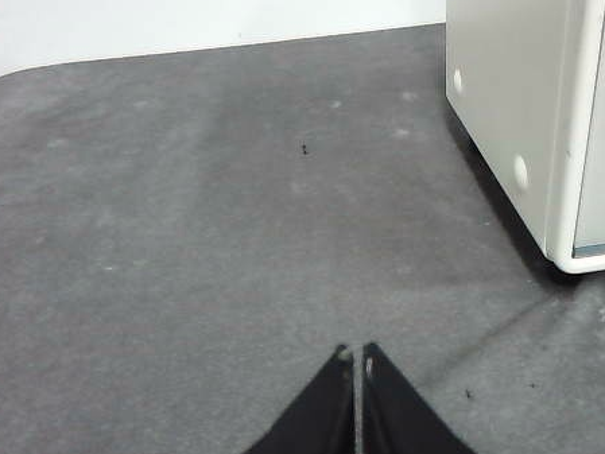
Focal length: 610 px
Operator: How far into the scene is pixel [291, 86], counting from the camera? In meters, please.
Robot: about 0.575 meters
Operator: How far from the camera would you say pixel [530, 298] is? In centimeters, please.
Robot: about 29.4 centimeters
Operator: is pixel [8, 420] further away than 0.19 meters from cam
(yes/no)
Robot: yes
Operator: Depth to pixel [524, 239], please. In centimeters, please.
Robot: about 33.4 centimeters
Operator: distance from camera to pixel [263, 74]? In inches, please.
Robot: about 24.1 inches
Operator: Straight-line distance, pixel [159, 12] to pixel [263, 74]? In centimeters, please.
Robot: about 15.5 centimeters
